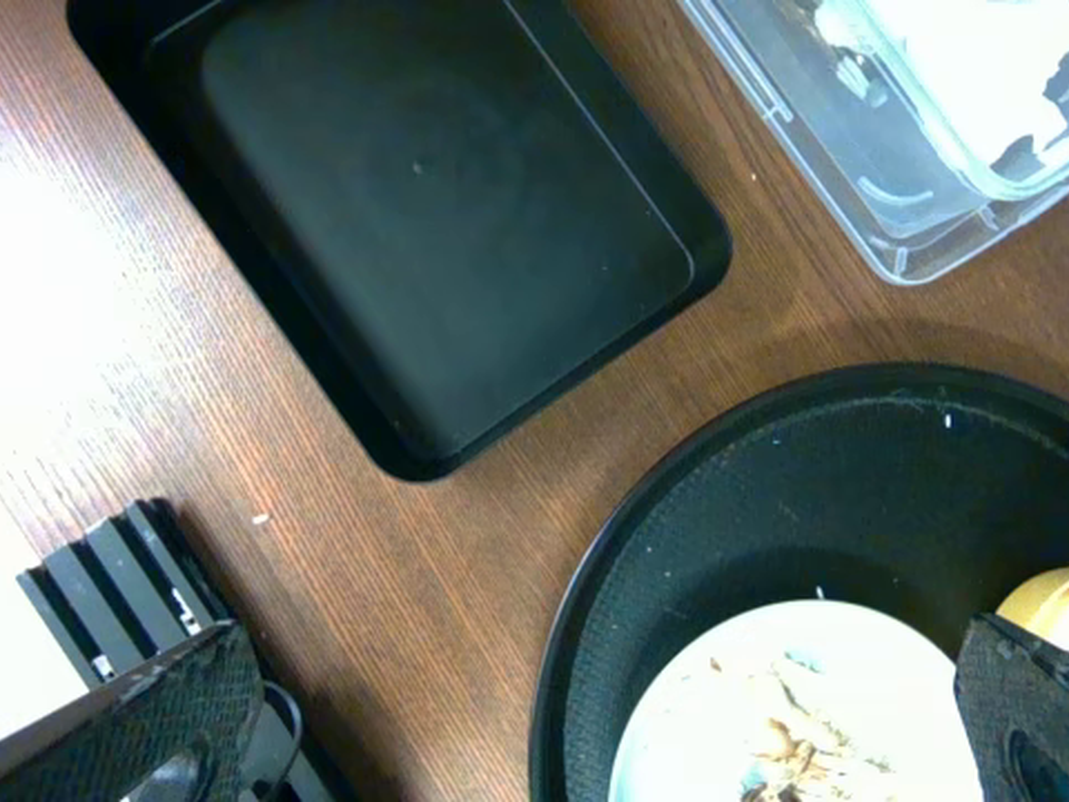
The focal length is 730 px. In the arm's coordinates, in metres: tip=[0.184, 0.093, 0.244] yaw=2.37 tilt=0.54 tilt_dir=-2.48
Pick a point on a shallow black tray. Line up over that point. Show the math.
Shallow black tray: at (896, 486)
Spot straight below the gripper: (567, 514)
Offset right in the picture ≈ 0.165 m
Offset up in the picture ≈ 0.015 m
Picture right, in the arm's axes = (cos(yaw), sin(yaw)) = (cos(2.37), sin(2.37)) = (-0.717, 0.697)
Picture up, in the arm's axes = (-sin(yaw), cos(yaw)) = (-0.697, -0.717)
Move = offset right × picture right + offset up × picture up = 0.165 × (-0.717, 0.697) + 0.015 × (-0.697, -0.717) = (-0.129, 0.104) m
Goal = tip + move = (0.184, 0.093) + (-0.129, 0.104) = (0.055, 0.197) m
Distance to move = √((-0.129)² + 0.104²) = 0.166 m
Lined up to begin with (within 0.02 m)? 0.166 ≥ 0.02, so no
